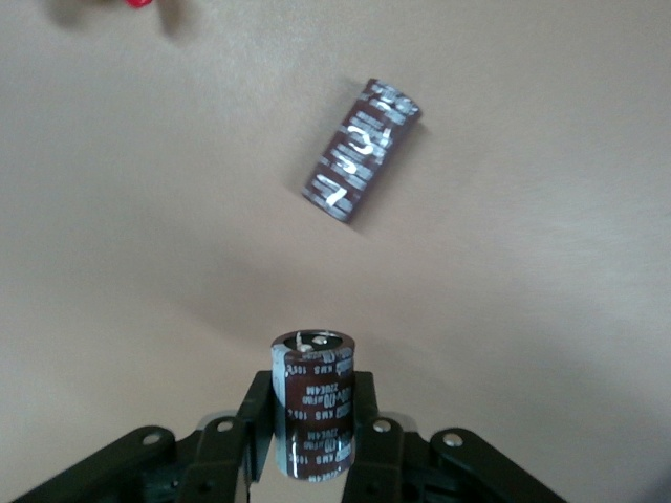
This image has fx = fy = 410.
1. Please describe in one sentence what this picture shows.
A black gripper holds a dark brown cylinder with pale printed lettering above a plain beige surface, on which a similar cylinder lies, while a small part of a red object is visible at the top edge.
2. Tell me the distance from the viewpoint to the spot at pixel (x=150, y=96). No need to be exact. Write numbers in words.
Two hundred nine millimetres.
3. What's the depth to the spot at pixel (x=289, y=280)? No need to be exact. Write numbers in words.
Two hundred twenty-one millimetres.
4. How far away from the viewer does the electrolytic capacitor at (x=312, y=403) sit? No need to be exact. Write numbers in words.
One hundred thirty-four millimetres.
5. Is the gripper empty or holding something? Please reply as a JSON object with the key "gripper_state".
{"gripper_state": "holding something"}
6. What is the true 3D distance from the spot at pixel (x=289, y=280) to the electrolytic capacitor at (x=312, y=403)? No need to be exact. Write numbers in words.
Ninety-six millimetres.
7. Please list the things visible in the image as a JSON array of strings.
["black gripper", "brown printed cylinder between the gripper fingers", "brown printed cylinder lying on the surface", "partly visible red object", "beige surface"]
